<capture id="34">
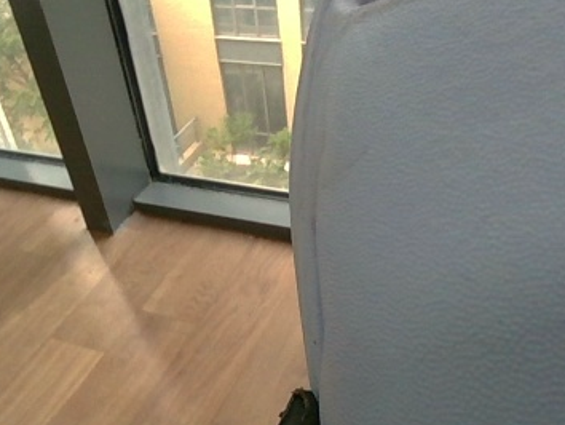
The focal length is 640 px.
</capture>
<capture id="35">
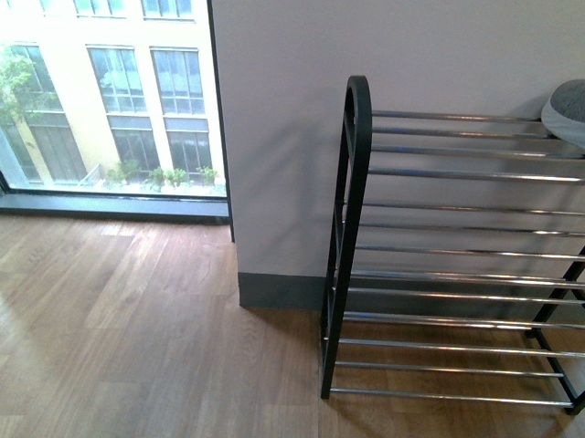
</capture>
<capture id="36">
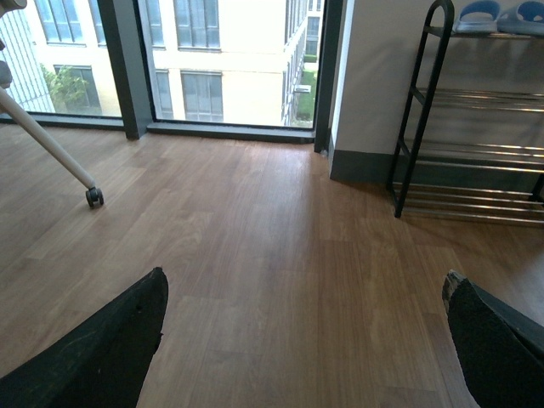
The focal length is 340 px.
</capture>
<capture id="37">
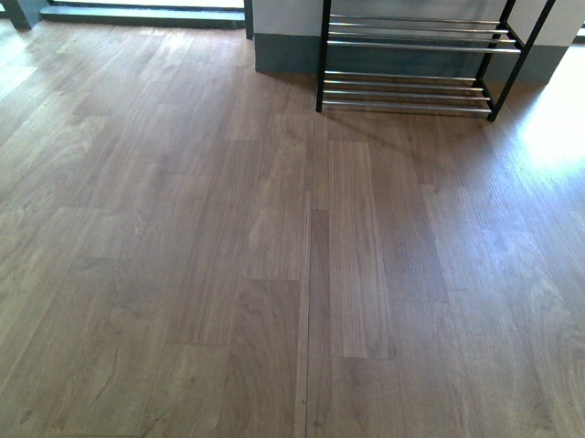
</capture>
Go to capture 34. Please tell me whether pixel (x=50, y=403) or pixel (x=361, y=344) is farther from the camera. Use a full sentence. Looking at pixel (x=50, y=403) and pixel (x=361, y=344), the one further back is pixel (x=50, y=403).
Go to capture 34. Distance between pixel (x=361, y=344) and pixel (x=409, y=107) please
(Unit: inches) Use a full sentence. The distance from pixel (x=361, y=344) to pixel (x=409, y=107) is 1.0 in.
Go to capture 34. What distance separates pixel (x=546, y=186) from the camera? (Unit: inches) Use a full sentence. From where the picture was taken, pixel (x=546, y=186) is about 2.5 in away.
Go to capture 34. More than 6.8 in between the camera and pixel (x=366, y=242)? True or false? False
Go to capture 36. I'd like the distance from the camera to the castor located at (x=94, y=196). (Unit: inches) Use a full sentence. Along the camera's viewing axis, the castor located at (x=94, y=196) is 42.9 in out.
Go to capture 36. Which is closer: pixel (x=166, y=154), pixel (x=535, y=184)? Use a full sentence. Of pixel (x=166, y=154) and pixel (x=535, y=184), the camera is closer to pixel (x=535, y=184).
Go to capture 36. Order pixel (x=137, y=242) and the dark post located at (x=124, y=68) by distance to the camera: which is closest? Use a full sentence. Looking at pixel (x=137, y=242) and the dark post located at (x=124, y=68), the camera sits closer to pixel (x=137, y=242).
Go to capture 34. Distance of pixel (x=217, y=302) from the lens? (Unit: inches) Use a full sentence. The camera sees pixel (x=217, y=302) at a depth of 39.9 in.
